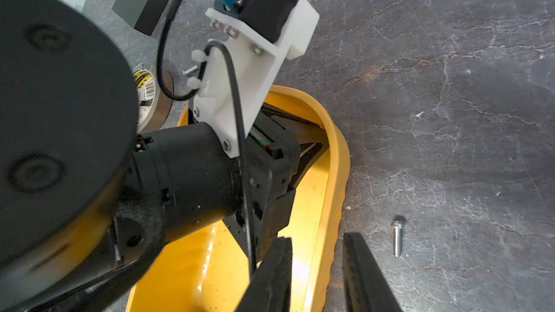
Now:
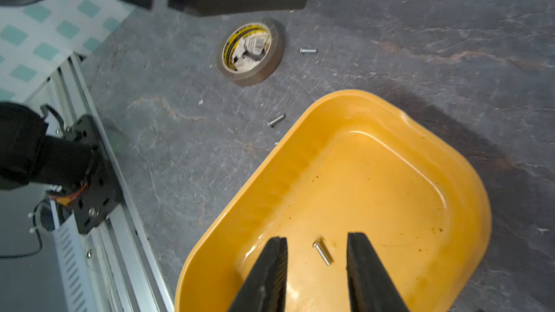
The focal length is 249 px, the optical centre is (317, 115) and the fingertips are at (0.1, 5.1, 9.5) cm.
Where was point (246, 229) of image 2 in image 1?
[186, 276]
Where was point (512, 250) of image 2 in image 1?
[402, 147]
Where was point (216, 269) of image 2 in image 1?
[174, 310]
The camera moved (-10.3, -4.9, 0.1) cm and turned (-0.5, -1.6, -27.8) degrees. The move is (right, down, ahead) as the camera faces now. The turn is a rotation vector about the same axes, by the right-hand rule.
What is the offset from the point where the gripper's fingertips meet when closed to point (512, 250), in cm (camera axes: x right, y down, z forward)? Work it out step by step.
In image 1: (402, 147)
Lens distortion: small
Without the rotation = (402, 147) rotated by (0.5, 1.6, 27.8) degrees = (385, 183)
Disparity in x = 385 - 512 = -127 px
Pixels from centre = 385 - 317 = 68 px
Depth = (focal length × move right - pixels from centre × move ahead) / disparity = (249 × (-10.3) - 68 × 0.1) / (-127) = (-2564.7 - 6.8) / (-127) = -2571.5 / (-127) = 20.2 cm
Right of the camera ≈ 15.9 cm
Down from the camera ≈ 10.3 cm
Offset = (right, down, depth) - fingertips = (15.9, 10.3, 20.2) - (0.1, 5.1, 9.5) = (15.8, 5.2, 10.7) cm
Between the fingers? no
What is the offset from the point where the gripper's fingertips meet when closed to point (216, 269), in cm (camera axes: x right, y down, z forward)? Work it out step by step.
In image 1: (174, 310)
Lens distortion: small
Without the rotation = (174, 310) rotated by (0.5, 1.6, 27.8) degrees = (112, 218)
Disparity in x = 112 - 216 = -104 px
Pixels from centre = 112 - 317 = -205 px
Depth = (focal length × move right - pixels from centre × move ahead) / disparity = (249 × (-10.3) - (-205) × 0.1) / (-104) = (-2564.7 - (-20.5)) / (-104) = -2544.2 / (-104) = 24.5 cm
Right of the camera ≈ -9.9 cm
Down from the camera ≈ 14.2 cm
Offset = (right, down, depth) - fingertips = (-9.9, 14.2, 24.5) - (0.1, 5.1, 9.5) = (-10.0, 9.1, 15.0) cm
Between the fingers? no
